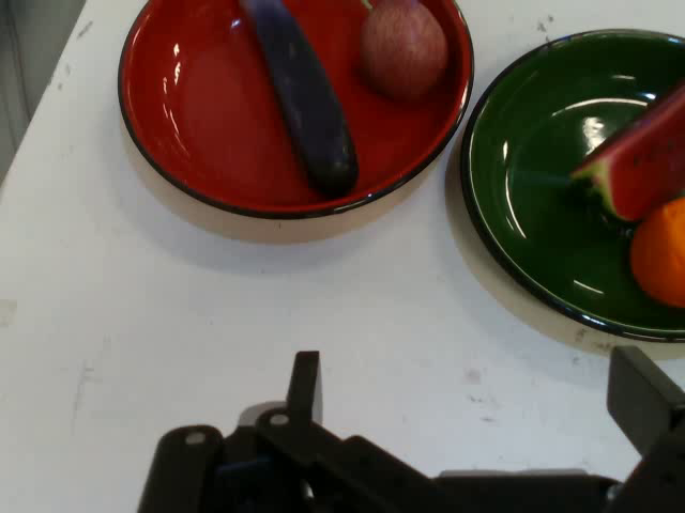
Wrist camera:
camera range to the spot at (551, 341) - 39.6 centimetres
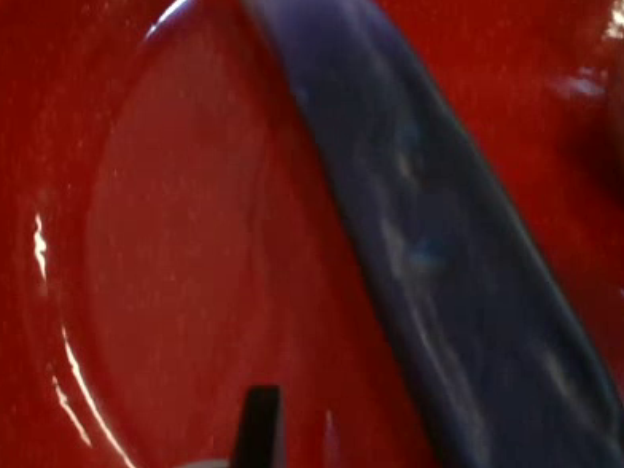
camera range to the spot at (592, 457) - 18.8 centimetres
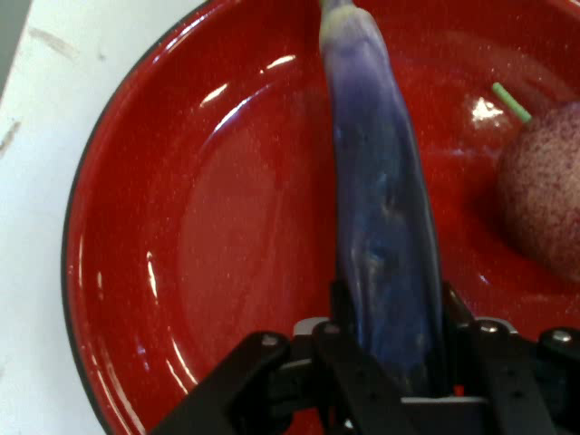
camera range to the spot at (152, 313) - 22.9 centimetres
